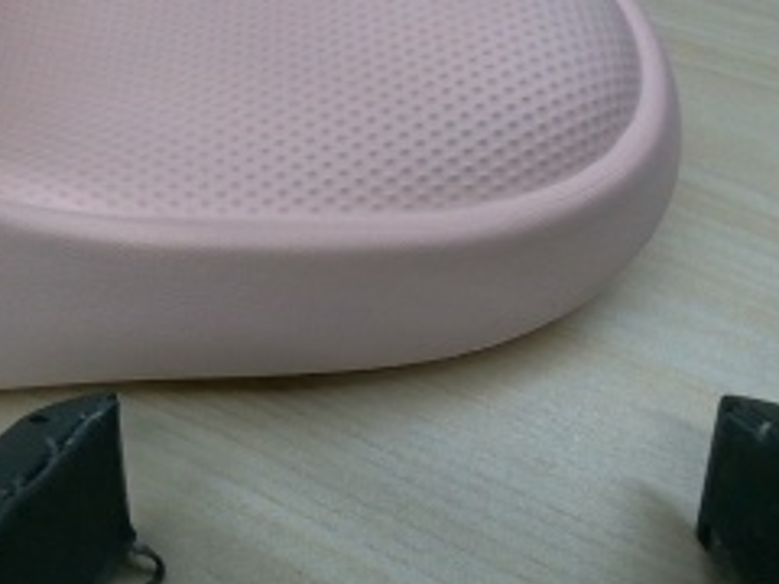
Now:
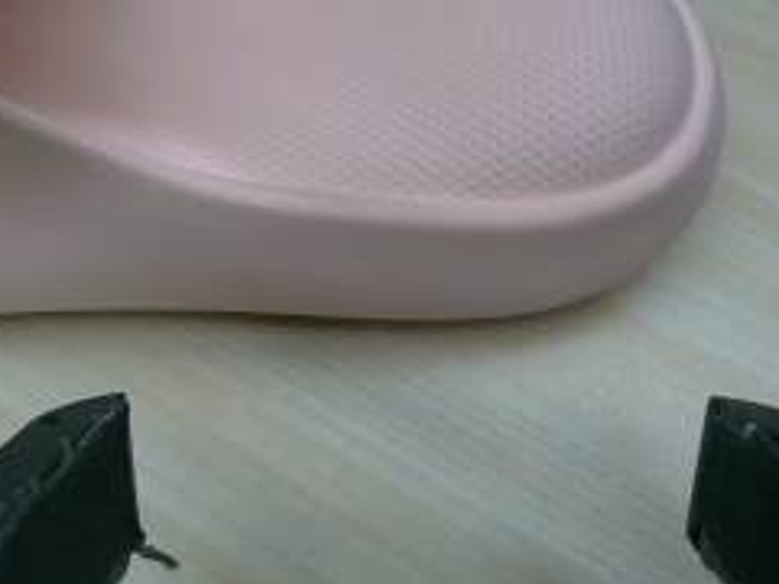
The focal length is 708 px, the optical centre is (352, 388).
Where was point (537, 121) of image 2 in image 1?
[462, 115]
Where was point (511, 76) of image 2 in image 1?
[425, 66]
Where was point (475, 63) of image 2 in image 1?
[380, 55]
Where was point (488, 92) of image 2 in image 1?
[399, 86]
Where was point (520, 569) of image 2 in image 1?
out of view
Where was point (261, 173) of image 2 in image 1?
[124, 203]
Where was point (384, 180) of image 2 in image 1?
[280, 198]
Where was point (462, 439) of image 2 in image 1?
[414, 515]
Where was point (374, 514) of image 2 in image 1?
out of view
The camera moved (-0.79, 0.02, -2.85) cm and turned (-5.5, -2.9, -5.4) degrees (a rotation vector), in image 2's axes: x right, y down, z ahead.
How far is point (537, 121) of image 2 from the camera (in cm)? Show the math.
Match in image 1: (462, 115)
Lens distortion: small
With the camera's turn undone = (462, 115) rotated by (5.5, 2.9, 5.4) degrees = (535, 45)
Parallax in y = 45 - 121 = -76 px
Pixels from centre = 45 - 388 = -343 px
Depth = (focal length * move down - pixels from centre * move ahead) / parallax = (708 * 0.02 - (-343) * (-2.85)) / (-76) = (14.16 - 977.55) / (-76) = -963.39 / (-76) = 12.7 cm
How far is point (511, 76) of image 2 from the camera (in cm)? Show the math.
Match in image 1: (425, 66)
Lens distortion: small
With the camera's turn undone = (425, 66) rotated by (5.5, 2.9, 5.4) degrees = (501, -12)
Parallax in y = -12 - 76 = -88 px
Pixels from centre = -12 - 388 = -400 px
Depth = (focal length * move down - pixels from centre * move ahead) / parallax = (708 * 0.02 - (-400) * (-2.85)) / (-88) = (14.16 - 1140) / (-88) = -1125.84 / (-88) = 12.8 cm
